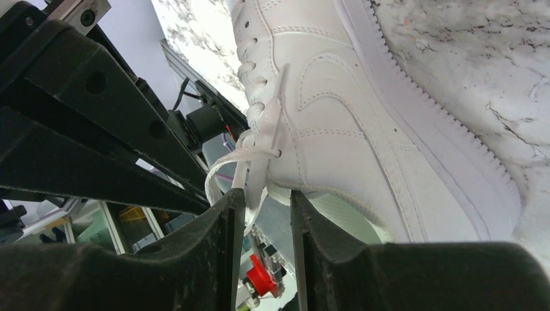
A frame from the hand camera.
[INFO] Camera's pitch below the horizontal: 20°
